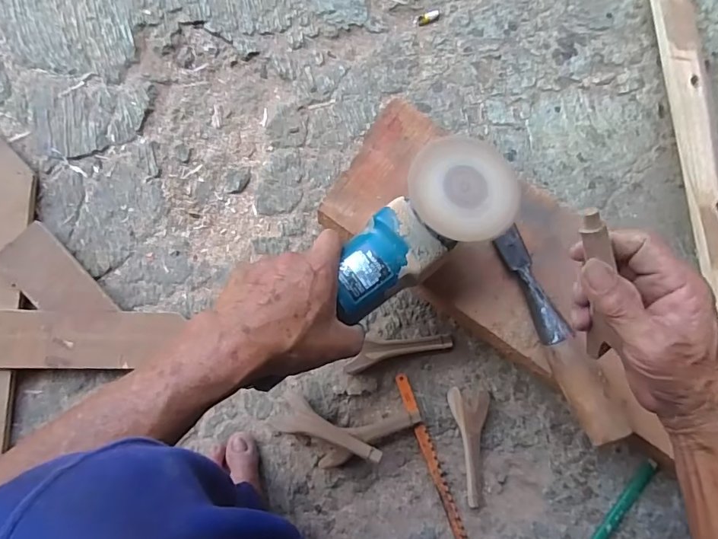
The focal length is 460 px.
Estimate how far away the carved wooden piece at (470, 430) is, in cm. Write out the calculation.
Opposite edges: (480, 390), (471, 508)
Physical size ≈ 12.6 cm
Size in the image = √((480 - 471)² + (508 - 390)²) = 118 px
Distance = focal length · physical size / size in the image = 460 · 12.6 / 118 = 49.1 cm
